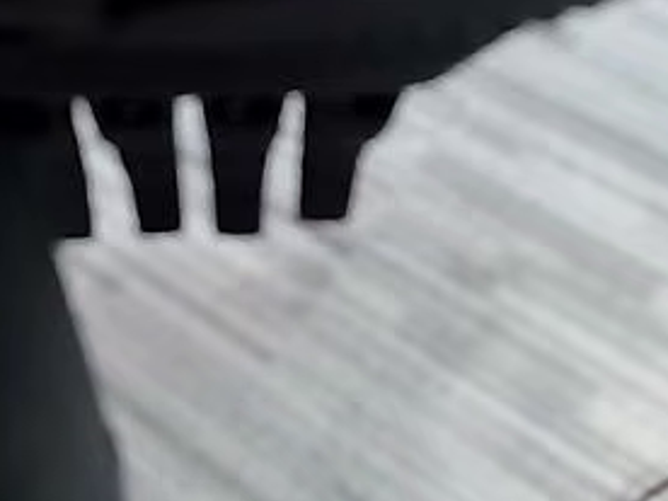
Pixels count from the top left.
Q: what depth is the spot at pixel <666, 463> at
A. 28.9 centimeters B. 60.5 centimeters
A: B. 60.5 centimeters
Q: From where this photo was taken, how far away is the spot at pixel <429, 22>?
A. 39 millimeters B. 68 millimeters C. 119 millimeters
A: B. 68 millimeters
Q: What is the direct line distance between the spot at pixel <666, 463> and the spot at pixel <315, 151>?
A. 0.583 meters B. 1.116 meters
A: A. 0.583 meters
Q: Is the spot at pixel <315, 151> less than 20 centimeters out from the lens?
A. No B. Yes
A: B. Yes
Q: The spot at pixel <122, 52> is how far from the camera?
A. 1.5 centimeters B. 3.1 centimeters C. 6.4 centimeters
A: C. 6.4 centimeters
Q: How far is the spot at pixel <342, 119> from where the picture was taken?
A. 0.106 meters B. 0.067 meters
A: A. 0.106 meters
